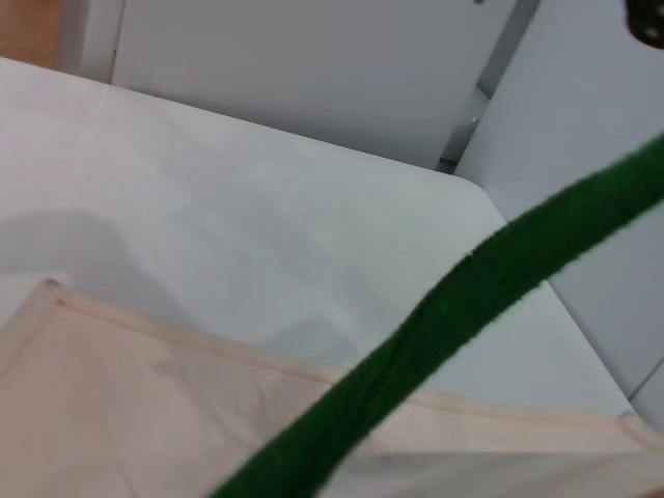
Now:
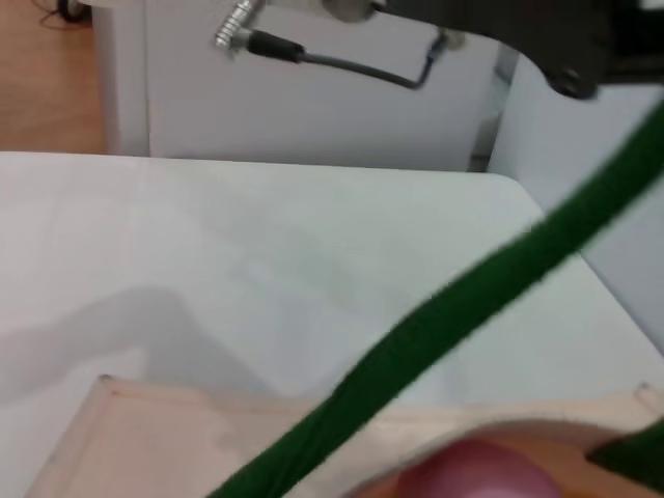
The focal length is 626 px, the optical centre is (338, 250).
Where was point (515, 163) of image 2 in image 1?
[483, 171]
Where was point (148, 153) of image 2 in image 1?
[110, 77]
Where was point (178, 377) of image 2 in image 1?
[123, 300]
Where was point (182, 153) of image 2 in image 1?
[148, 84]
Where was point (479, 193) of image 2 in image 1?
[447, 192]
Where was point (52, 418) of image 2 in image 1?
out of view
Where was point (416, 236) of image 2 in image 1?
[384, 217]
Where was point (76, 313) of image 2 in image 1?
[11, 212]
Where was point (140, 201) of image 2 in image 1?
[98, 118]
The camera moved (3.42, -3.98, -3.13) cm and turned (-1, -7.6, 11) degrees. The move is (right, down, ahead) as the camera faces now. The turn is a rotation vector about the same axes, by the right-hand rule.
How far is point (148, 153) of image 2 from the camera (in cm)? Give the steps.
Same point in image 1: (110, 77)
Lens distortion: small
With the camera's turn undone = (110, 77) rotated by (1, 7.6, -11) degrees = (171, 110)
Parallax in y = 110 − 153 = -43 px
Pixels from centre = 110 − 250 = -140 px
Depth = (focal length × move down − pixels from centre × move ahead) / parallax = (626 × (-3.98) − (-140) × (-3.13)) / (-43) = (-2491.48 − 438.2) / (-43) = -2929.68 / (-43) = 68.1 cm
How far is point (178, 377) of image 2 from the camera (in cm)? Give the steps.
Same point in image 1: (123, 300)
Lens distortion: small
With the camera's turn undone = (123, 300) rotated by (1, 7.6, -11) degrees = (224, 318)
Parallax in y = 318 − 377 = -59 px
Pixels from centre = 318 − 250 = 68 px
Depth = (focal length × move down − pixels from centre × move ahead) / parallax = (626 × (-3.98) − 68 × (-3.13)) / (-59) = (-2491.48 − (-212.84)) / (-59) = -2278.64 / (-59) = 38.6 cm
